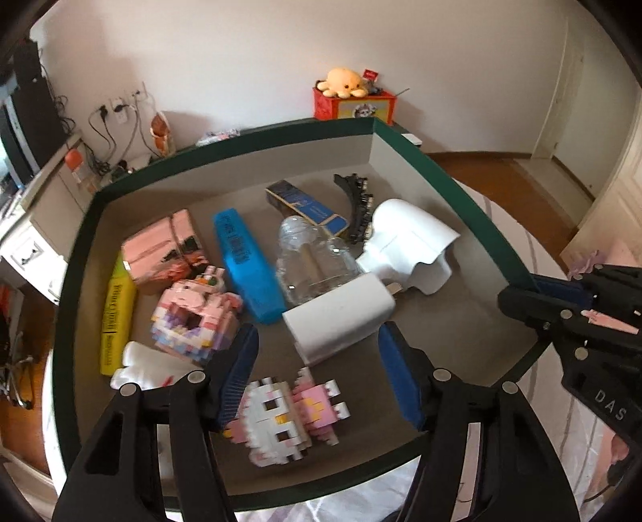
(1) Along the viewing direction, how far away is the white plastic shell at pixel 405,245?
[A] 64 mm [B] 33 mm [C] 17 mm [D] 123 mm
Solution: D
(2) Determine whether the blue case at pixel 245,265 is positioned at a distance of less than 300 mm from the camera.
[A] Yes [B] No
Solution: A
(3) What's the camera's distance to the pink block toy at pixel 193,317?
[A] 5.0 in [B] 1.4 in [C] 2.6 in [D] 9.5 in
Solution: A
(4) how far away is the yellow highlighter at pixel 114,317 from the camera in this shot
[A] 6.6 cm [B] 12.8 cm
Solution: B
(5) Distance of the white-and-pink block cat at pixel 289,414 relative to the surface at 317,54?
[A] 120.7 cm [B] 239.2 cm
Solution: A
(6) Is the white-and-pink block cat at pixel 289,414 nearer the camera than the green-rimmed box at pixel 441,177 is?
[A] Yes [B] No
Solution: A
